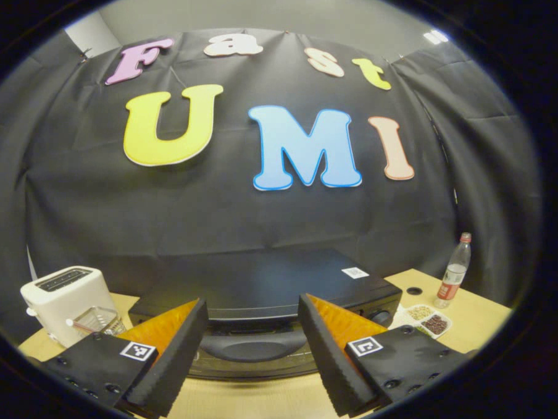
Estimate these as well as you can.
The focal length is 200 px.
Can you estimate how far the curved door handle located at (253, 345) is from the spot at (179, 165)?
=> ~0.526 meters
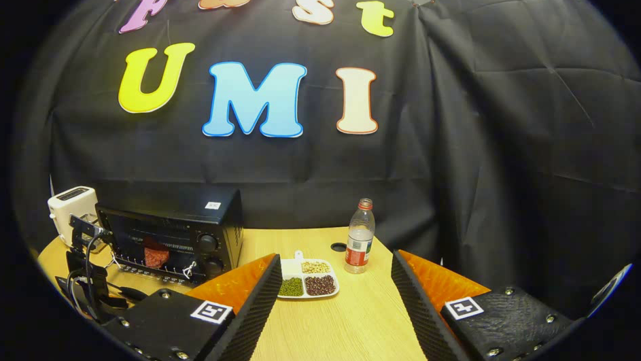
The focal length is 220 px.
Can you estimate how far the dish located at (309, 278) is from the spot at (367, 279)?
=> ~0.129 meters
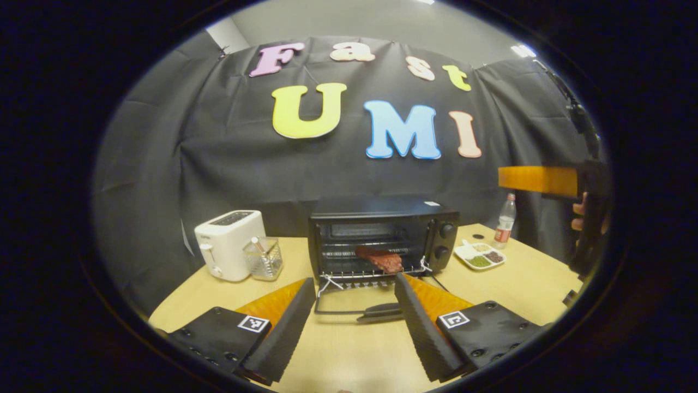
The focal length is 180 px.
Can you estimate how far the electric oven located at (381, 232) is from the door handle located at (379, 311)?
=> ~0.373 meters
